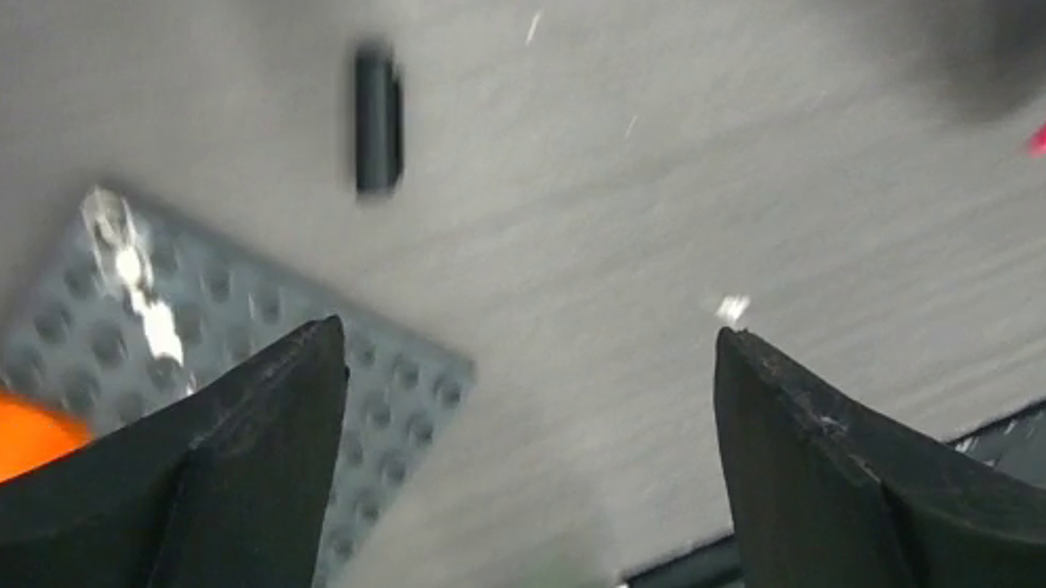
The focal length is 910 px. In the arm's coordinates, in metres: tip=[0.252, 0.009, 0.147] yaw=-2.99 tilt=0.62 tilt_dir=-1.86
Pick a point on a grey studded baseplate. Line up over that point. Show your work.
Grey studded baseplate: at (152, 304)
Where the gripper would land: (403, 160)
Offset right in the image ≈ -0.072 m
Offset up in the image ≈ -0.036 m
Image right, in the arm's axes = (cos(yaw), sin(yaw)) = (cos(-2.99), sin(-2.99)) = (-0.989, -0.151)
Image up, in the arm's axes = (-sin(yaw), cos(yaw)) = (0.151, -0.989)
Move = offset right × image right + offset up × image up = -0.072 × (-0.989, -0.151) + (-0.036) × (0.151, -0.989) = (0.066, 0.046) m
Target = tip + move = (0.252, 0.009) + (0.066, 0.046) = (0.318, 0.055) m
Length of the move = √(0.066² + 0.046²) = 0.080 m
Lined up before moving (within 0.02 m)? 0.080 ≥ 0.02, so no
